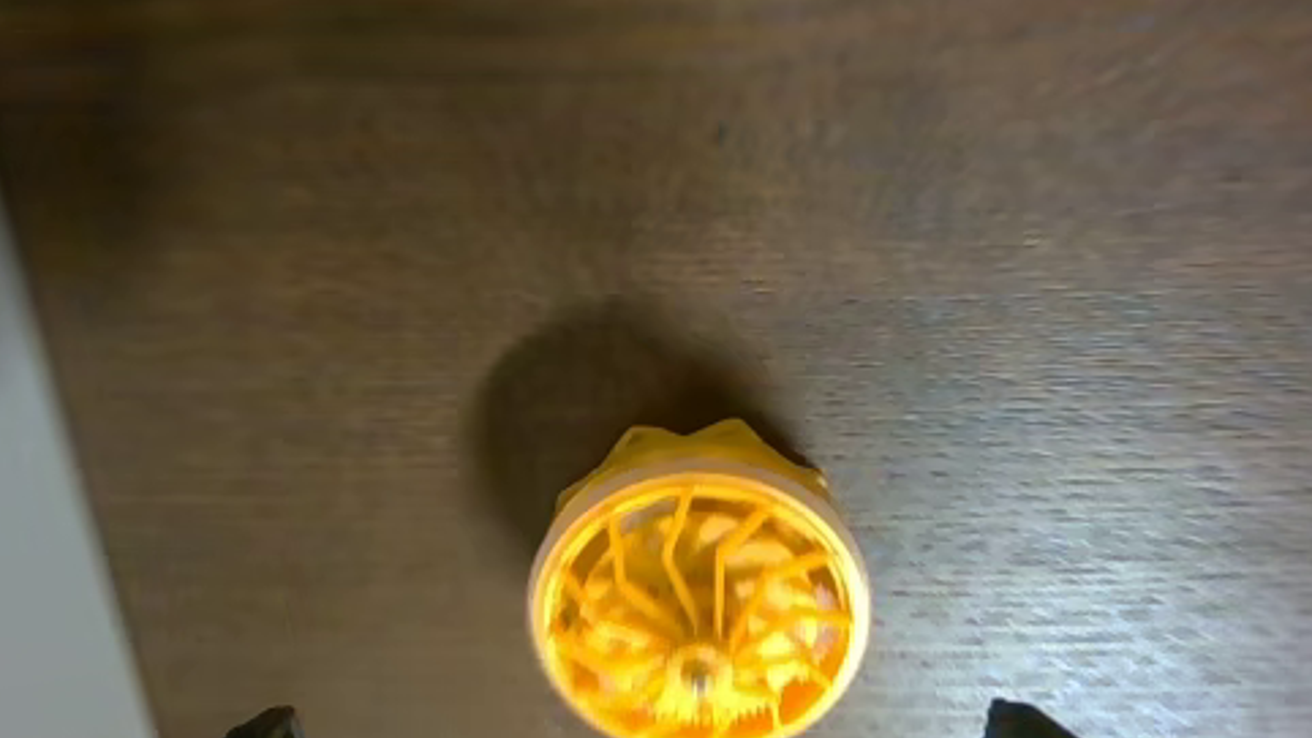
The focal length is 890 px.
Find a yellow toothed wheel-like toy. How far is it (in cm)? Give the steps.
Pixel: (700, 573)
Edges: (532, 603), (866, 581)
Size in pixels = sqrt((866 - 532)**2 + (603 - 581)**2) = 335 px
True size ~ 5.0 cm
Depth = focal length * true size / size in pixels = 890 * 5.0 / 335 = 13.3 cm
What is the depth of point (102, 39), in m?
0.130
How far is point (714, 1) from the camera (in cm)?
12.4
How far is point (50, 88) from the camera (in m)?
0.133
